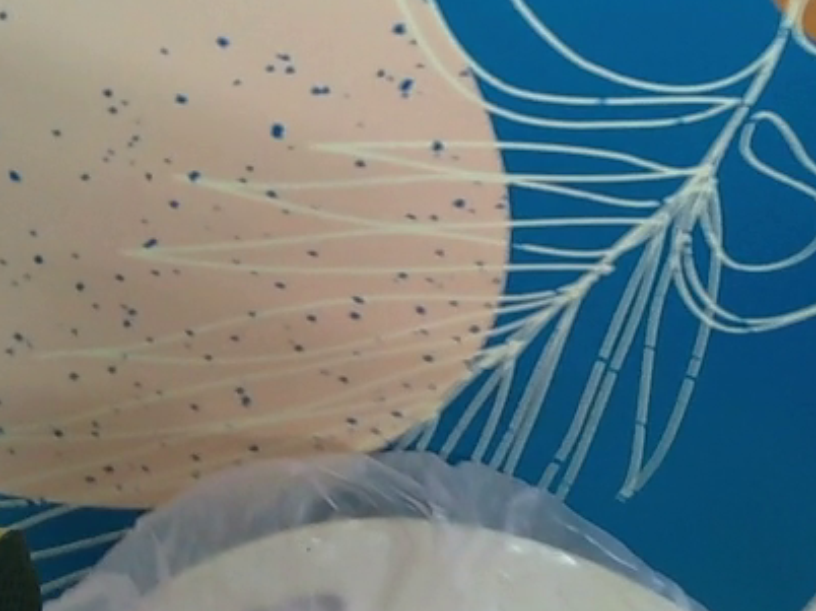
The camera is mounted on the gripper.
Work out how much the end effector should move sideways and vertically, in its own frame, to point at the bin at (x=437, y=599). 0.1 in to the right, 4.5 in down
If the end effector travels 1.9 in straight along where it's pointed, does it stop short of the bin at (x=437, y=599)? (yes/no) Yes
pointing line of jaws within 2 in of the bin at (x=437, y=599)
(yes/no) No
